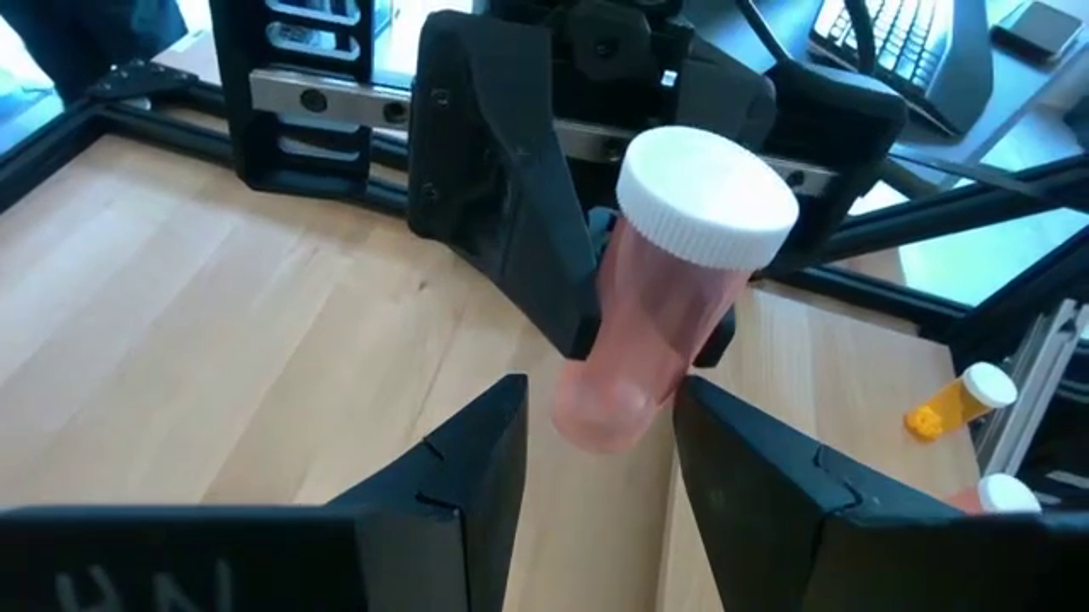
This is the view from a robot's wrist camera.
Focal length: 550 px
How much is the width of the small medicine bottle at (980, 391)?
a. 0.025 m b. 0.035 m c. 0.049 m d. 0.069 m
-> a
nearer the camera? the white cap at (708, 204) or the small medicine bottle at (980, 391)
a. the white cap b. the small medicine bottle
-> a
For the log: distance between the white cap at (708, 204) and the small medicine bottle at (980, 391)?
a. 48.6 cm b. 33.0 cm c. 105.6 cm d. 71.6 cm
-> b
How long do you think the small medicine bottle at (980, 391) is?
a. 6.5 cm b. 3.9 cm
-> a
